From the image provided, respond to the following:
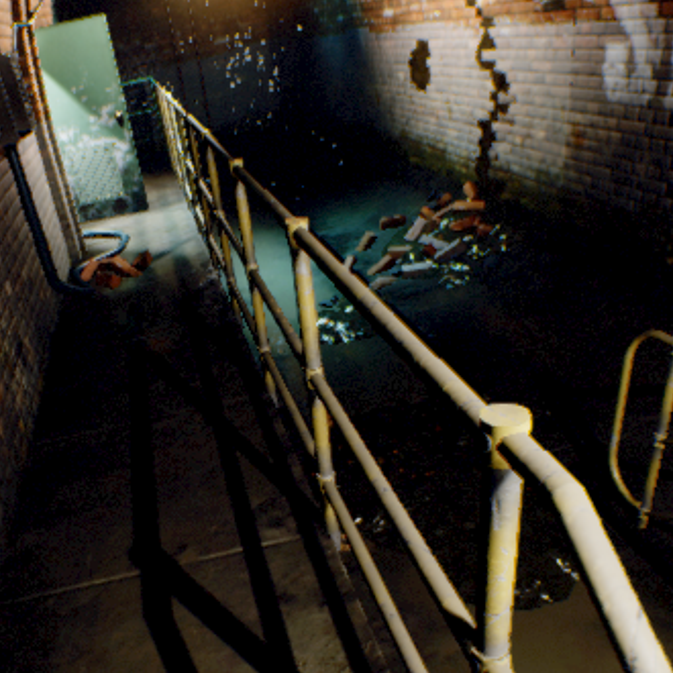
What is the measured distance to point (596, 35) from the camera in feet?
19.3

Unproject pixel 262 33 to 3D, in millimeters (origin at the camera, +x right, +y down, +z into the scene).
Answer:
(-1698, -6071, 14502)

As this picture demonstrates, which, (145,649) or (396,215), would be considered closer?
(145,649)

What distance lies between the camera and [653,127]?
5.47 meters

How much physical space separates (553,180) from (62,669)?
6.05 metres

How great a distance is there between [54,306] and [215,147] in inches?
88.4

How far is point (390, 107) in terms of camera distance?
10287mm

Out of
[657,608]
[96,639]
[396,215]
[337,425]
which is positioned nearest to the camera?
[337,425]

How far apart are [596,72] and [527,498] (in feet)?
11.8

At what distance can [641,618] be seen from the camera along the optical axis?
0.78m

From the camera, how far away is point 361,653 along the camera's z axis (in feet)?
6.73

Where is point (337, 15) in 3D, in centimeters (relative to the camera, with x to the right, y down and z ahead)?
(-15, -512, 1185)

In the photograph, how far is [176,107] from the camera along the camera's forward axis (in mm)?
6401

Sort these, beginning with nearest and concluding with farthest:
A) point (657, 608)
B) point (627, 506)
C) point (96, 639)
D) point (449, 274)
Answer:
point (96, 639)
point (657, 608)
point (627, 506)
point (449, 274)

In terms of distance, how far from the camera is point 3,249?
12.7 feet

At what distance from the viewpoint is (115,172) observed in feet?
26.4

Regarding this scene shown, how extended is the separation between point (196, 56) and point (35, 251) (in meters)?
10.6

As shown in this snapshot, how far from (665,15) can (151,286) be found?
407 centimetres

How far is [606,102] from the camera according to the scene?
5.91 meters

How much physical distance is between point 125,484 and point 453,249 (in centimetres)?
515

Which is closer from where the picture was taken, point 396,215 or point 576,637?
point 576,637

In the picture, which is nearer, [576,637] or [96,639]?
[96,639]

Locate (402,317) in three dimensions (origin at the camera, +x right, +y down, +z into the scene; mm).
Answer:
(586, -136, 6740)
